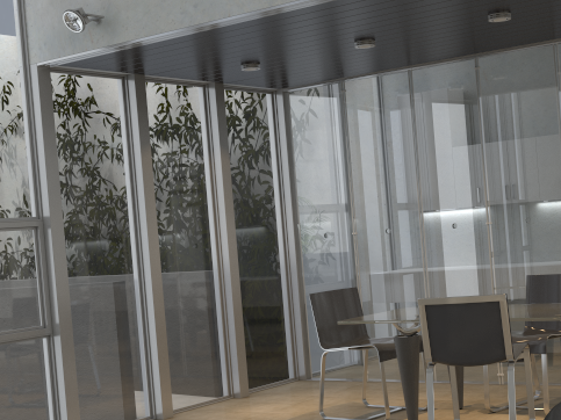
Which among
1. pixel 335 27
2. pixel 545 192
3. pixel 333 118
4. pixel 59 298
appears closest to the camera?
pixel 335 27

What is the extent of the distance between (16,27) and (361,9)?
2.61m

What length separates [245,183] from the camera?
9.23 meters

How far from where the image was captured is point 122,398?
792 cm

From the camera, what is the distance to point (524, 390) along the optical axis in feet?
25.8

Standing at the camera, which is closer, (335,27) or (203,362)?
(335,27)

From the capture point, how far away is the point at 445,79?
27.9 feet

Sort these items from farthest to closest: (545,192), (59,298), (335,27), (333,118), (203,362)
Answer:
1. (333,118)
2. (203,362)
3. (545,192)
4. (59,298)
5. (335,27)

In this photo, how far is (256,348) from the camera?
9.16 metres

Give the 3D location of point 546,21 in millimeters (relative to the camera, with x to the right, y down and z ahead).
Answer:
(1841, -1309, 7062)

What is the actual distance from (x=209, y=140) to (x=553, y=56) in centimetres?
295

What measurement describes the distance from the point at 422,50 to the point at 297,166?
6.66 ft

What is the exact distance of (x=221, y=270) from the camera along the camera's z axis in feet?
29.1

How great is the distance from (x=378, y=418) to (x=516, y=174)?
229 centimetres

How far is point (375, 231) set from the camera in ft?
29.4

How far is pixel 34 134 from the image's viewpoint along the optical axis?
7.46 meters

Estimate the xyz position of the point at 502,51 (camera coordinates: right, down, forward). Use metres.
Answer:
(1.77, -1.27, 8.15)

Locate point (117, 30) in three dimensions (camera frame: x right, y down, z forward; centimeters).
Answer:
(-106, -117, 690)

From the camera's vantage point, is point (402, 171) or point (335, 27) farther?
point (402, 171)

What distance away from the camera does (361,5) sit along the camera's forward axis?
6177mm

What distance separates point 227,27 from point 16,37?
175 cm

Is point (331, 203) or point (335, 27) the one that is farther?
point (331, 203)

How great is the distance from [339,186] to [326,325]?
198 centimetres
